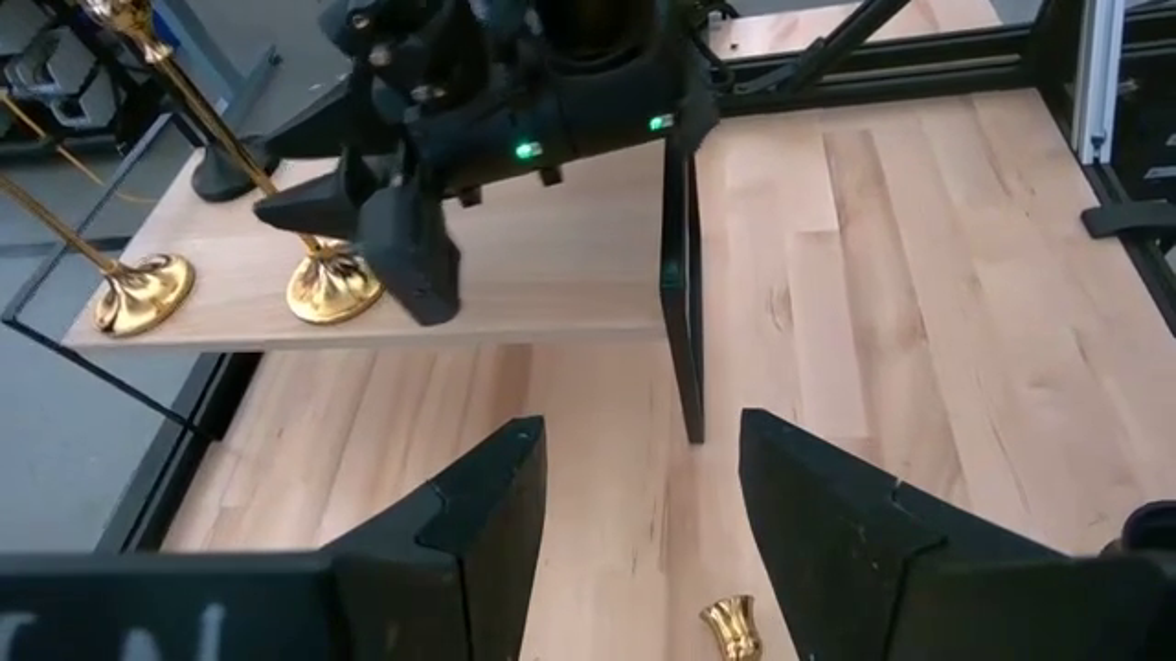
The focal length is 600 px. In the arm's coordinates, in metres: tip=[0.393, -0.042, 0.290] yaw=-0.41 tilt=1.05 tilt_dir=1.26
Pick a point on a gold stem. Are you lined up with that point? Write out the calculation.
Gold stem: pixel (76, 239)
Where the gripper would land if lowered straight down: below the picture
Offset right in the picture ≈ -0.339 m
Offset up in the picture ≈ 0.213 m
Picture right, in the arm's axes = (cos(yaw), sin(yaw)) = (cos(-0.41), sin(-0.41)) = (0.917, -0.399)
Picture up, in the arm's axes = (-sin(yaw), cos(yaw)) = (0.399, 0.917)
Move = offset right × picture right + offset up × picture up = -0.339 × (0.917, -0.399) + 0.213 × (0.399, 0.917) = (-0.226, 0.331) m
Target = tip + move = (0.393, -0.042) + (-0.226, 0.331) = (0.167, 0.289) m
Distance to move = √((-0.226)² + 0.331²) = 0.401 m
Lined up (within 0.02 m)? 0.401 ≥ 0.02, so no
